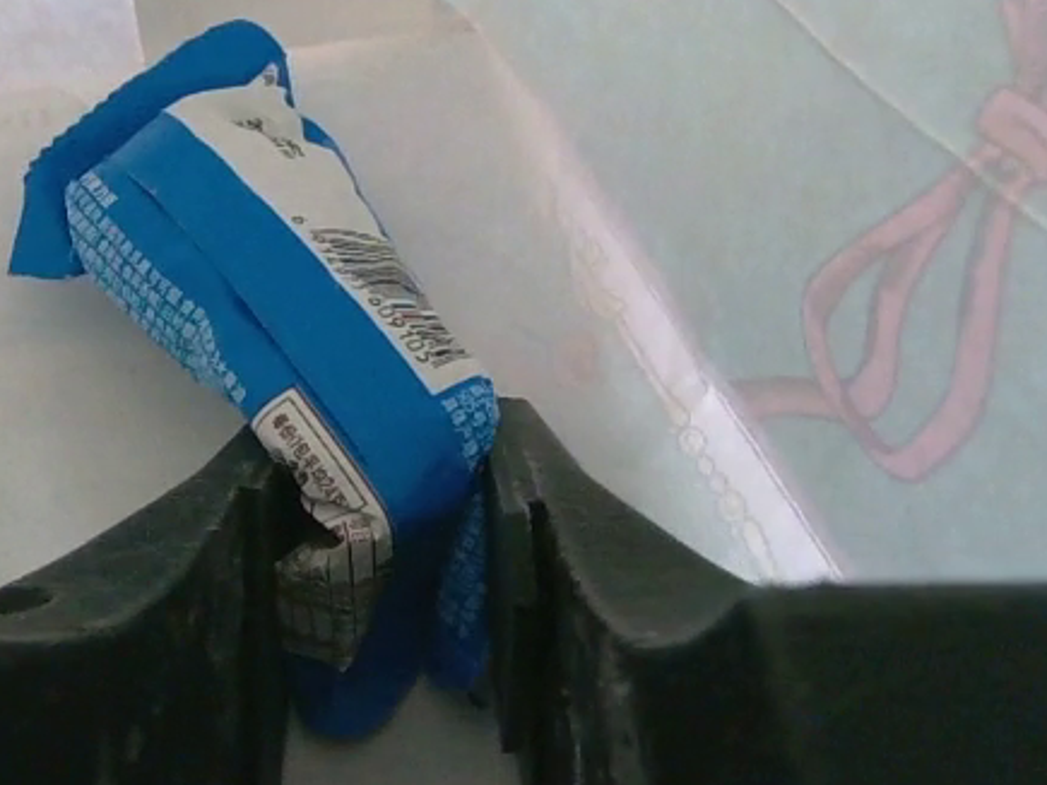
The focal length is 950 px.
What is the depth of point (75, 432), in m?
0.153
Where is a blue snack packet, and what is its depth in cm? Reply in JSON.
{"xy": [244, 316], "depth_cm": 12.0}
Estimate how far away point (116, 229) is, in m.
0.128
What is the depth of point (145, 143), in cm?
13.1
